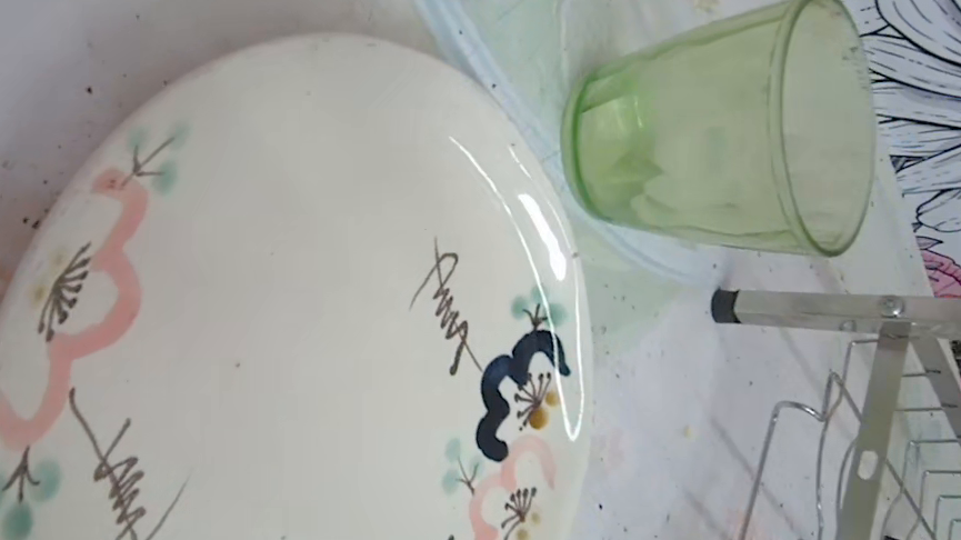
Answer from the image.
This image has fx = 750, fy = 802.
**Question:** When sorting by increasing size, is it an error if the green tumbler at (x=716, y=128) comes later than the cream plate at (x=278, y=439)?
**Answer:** yes

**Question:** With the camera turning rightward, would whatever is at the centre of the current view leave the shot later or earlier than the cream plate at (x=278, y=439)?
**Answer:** later

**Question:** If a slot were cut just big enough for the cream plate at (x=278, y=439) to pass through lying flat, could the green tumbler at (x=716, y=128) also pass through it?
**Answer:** yes

